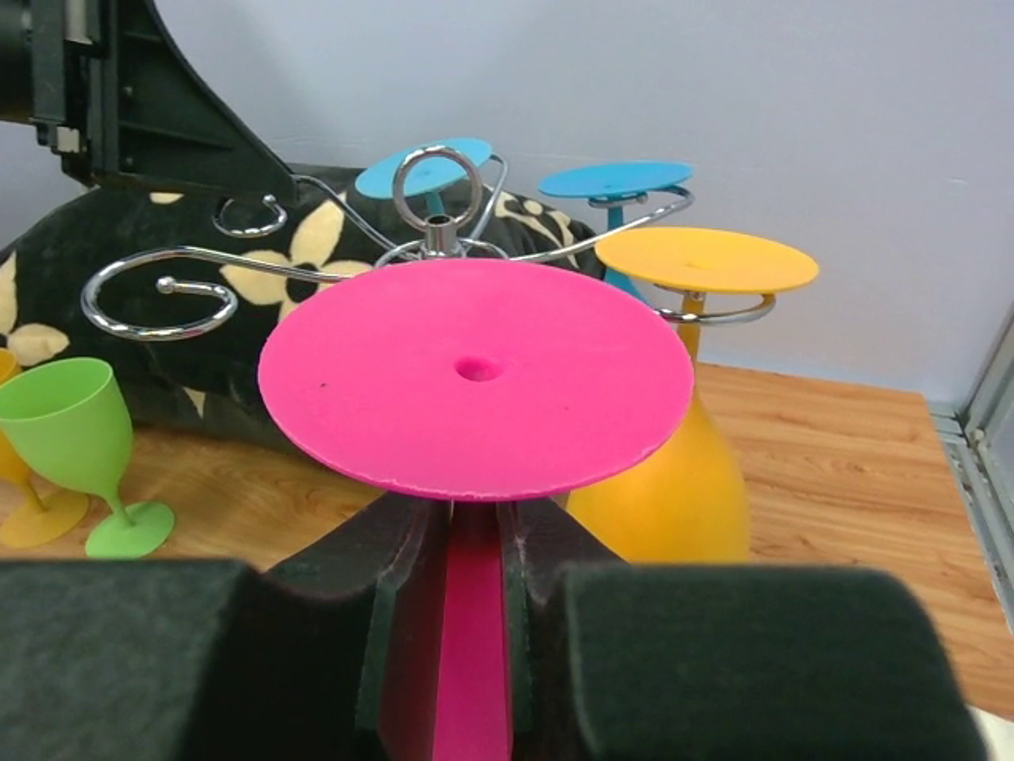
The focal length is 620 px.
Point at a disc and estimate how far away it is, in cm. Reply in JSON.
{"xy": [441, 379], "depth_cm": 10.5}
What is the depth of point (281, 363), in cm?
10.2
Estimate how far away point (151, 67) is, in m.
0.268
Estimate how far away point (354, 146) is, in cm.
77.2
